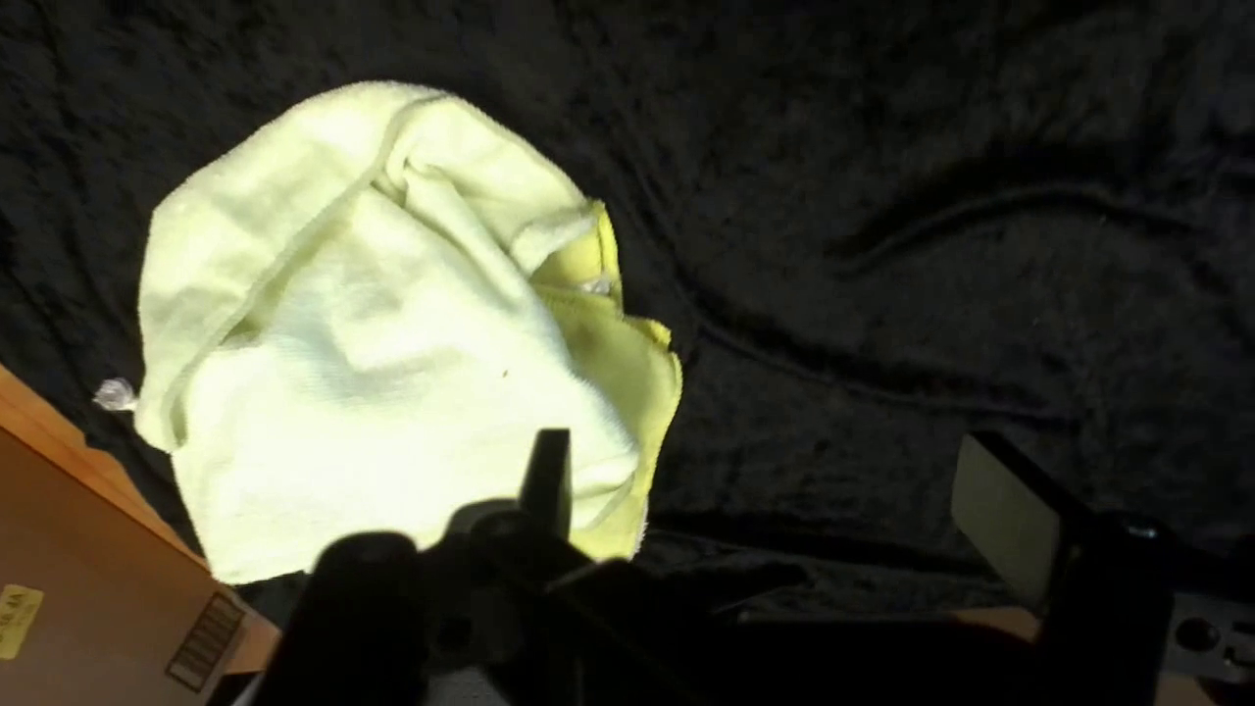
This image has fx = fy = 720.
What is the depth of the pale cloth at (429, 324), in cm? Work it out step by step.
Actual span ≈ 22.0 cm
Opposite edges: (142, 345), (622, 311)
Apparent span = √((622 − 142)² + (345 − 311)²) = 481 px
Distance from the camera = focal length × actual span ÷ apparent span = 720 × 22.0 ÷ 481 = 32.9 cm
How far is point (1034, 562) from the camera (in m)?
0.13
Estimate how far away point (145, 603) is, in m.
0.59
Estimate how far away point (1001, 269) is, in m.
0.35
